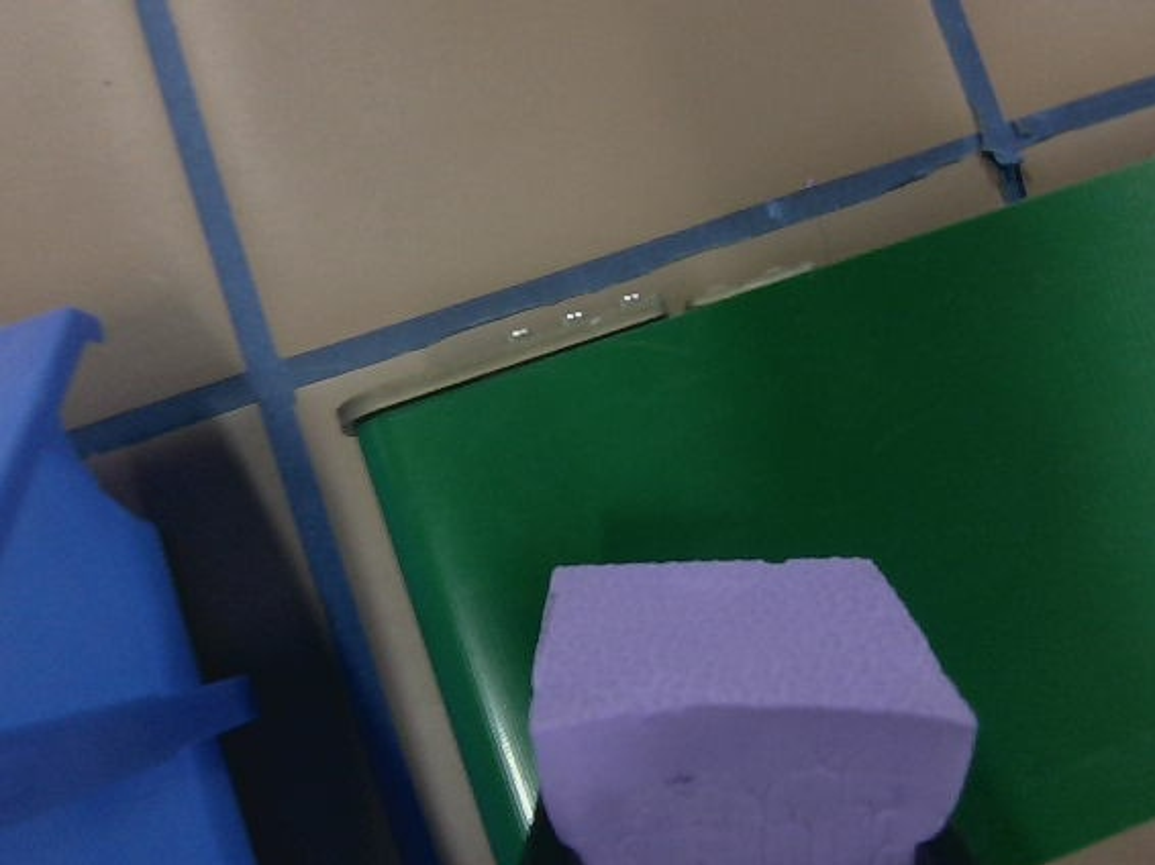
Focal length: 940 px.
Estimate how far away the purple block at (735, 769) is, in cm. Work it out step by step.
Real size ≈ 6.0 cm
Edges: (537, 769), (968, 769)
Size in the image = 968 − 537 = 431 px
Depth = focal length × real size ÷ size in the image = 940 × 6.0 ÷ 431 = 13.1 cm
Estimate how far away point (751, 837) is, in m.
0.13
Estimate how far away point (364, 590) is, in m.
0.28
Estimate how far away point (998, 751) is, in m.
0.22
